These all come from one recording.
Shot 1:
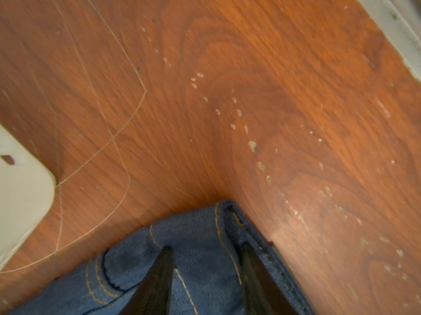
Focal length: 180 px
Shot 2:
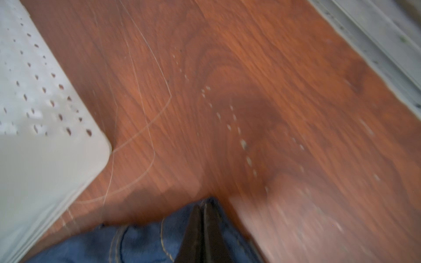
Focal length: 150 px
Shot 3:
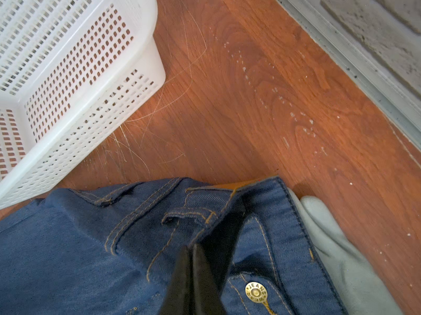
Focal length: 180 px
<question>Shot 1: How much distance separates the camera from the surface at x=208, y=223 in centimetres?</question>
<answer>9.0 centimetres</answer>
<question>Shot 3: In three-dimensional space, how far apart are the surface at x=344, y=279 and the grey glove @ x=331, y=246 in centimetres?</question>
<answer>2.7 centimetres</answer>
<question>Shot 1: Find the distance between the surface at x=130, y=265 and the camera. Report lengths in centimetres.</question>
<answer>9.6 centimetres</answer>
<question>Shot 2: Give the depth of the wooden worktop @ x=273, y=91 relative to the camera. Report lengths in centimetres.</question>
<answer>8.8 centimetres</answer>
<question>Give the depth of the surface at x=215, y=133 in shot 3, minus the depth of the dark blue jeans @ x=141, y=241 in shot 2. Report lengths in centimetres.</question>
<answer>10.5 centimetres</answer>
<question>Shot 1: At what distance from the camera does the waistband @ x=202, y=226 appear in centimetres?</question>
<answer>9.0 centimetres</answer>
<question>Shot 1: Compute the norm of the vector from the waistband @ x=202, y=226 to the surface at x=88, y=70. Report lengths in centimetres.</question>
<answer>9.4 centimetres</answer>
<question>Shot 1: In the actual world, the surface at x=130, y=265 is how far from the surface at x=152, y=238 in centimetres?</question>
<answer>1.9 centimetres</answer>
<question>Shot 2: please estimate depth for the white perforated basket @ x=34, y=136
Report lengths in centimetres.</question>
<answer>8.2 centimetres</answer>
